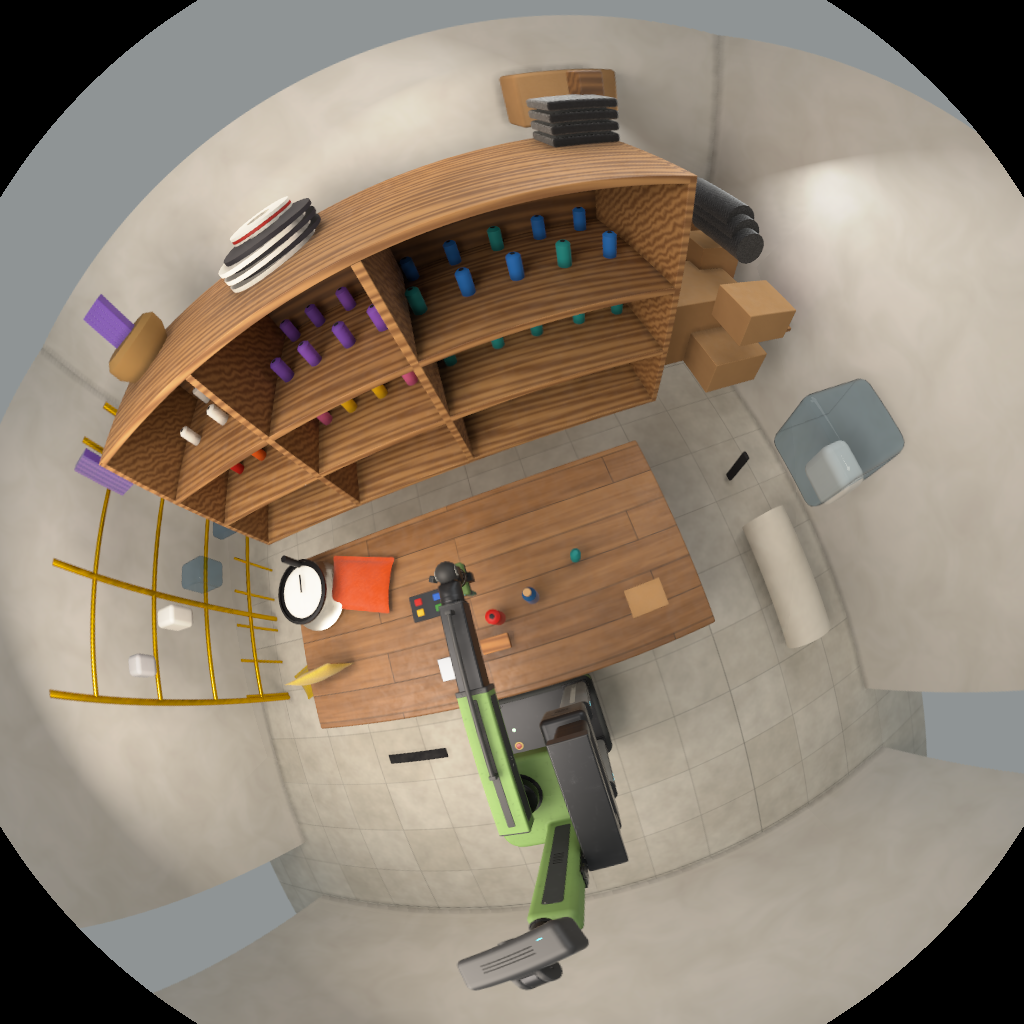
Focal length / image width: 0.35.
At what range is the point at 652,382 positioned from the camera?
1557 millimetres

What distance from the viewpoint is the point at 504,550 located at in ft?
5.088

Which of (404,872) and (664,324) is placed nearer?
(664,324)

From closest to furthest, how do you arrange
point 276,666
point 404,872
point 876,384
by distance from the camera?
point 876,384 → point 404,872 → point 276,666

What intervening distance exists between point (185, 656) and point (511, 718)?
237.0 cm

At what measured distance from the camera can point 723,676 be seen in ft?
6.043

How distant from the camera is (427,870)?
1.648 m

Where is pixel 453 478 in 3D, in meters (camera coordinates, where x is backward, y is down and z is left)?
(-2.640, -0.247, 0.431)

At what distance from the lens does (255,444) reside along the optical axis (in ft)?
3.658

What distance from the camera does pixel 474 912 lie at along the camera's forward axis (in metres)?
1.433

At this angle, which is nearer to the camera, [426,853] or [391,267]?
[391,267]

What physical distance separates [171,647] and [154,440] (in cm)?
160.0

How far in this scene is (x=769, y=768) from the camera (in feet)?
5.022

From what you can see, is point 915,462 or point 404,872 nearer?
point 915,462

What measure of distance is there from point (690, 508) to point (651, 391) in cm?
100.0

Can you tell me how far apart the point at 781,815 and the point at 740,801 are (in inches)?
17.03

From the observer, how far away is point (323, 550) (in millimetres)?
2647

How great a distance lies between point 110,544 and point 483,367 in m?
2.698

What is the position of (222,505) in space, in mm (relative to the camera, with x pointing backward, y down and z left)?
(-1471, -34, 1513)

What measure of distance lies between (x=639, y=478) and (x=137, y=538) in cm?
326.8

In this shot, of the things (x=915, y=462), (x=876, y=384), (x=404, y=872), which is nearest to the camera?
(x=915, y=462)

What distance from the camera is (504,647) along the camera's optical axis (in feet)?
4.533

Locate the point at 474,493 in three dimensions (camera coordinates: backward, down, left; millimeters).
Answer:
(-2567, -132, 267)
